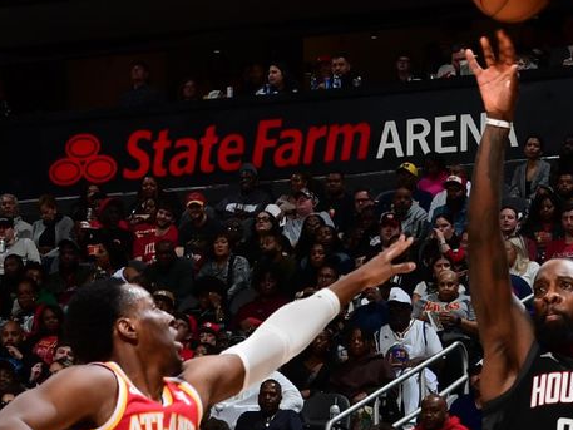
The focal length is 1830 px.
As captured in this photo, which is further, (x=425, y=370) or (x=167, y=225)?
(x=167, y=225)

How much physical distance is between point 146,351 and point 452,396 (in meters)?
9.51

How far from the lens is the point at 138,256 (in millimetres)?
18363

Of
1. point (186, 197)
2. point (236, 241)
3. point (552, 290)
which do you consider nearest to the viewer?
point (552, 290)

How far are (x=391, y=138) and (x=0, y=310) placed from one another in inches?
196

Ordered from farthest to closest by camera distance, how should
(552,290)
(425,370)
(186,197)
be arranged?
(186,197) > (425,370) > (552,290)

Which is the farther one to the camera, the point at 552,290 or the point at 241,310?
the point at 241,310

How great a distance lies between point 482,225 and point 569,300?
34cm

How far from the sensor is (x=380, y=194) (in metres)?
18.4

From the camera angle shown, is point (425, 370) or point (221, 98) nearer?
point (425, 370)

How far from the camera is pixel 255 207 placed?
18.9 metres

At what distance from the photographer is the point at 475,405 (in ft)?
43.3

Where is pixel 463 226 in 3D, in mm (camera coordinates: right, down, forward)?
(1598, 102, 16547)

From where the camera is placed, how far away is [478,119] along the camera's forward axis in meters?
19.7

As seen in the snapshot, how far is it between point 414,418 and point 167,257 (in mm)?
4183

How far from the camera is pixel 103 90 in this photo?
25.7m

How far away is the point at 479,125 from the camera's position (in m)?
19.6

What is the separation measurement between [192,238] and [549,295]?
12.8 m

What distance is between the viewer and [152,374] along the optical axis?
16.4 feet

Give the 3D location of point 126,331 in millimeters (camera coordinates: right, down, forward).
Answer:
(-438, 319, 5014)

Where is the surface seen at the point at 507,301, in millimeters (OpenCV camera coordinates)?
(649, 254, 5376)

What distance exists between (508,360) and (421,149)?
14675mm

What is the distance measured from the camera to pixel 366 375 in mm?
14145
